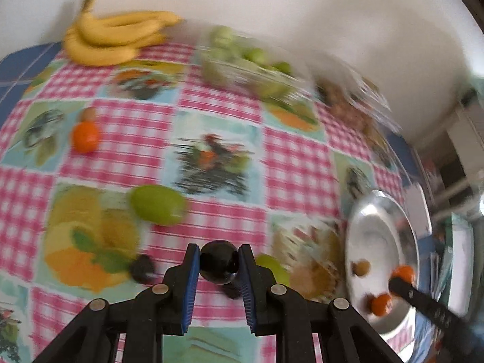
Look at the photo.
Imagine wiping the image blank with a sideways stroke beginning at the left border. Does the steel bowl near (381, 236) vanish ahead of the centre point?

no

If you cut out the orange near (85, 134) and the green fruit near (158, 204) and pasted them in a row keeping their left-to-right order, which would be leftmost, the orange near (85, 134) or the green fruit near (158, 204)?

the orange

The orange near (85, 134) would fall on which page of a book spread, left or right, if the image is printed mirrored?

right

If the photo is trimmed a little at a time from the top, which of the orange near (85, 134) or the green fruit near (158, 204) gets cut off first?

the orange

